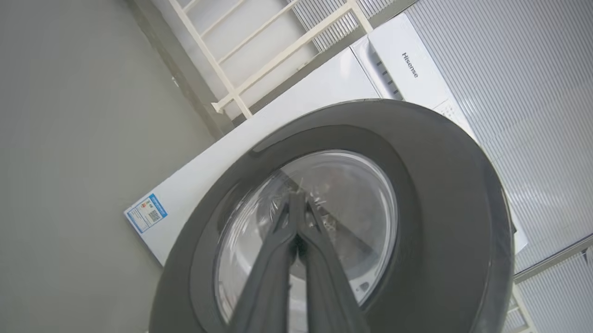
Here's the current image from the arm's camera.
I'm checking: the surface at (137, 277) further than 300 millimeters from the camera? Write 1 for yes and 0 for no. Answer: 1
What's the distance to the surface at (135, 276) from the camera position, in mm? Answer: 549 millimeters
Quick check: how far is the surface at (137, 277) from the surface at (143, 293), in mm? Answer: 45 millimeters
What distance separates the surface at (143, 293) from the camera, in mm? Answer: 545 millimeters
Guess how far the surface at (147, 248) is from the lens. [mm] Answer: 607 millimeters
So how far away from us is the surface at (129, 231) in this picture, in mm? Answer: 587 millimeters
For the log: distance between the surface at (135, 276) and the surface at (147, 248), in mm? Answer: 79 millimeters
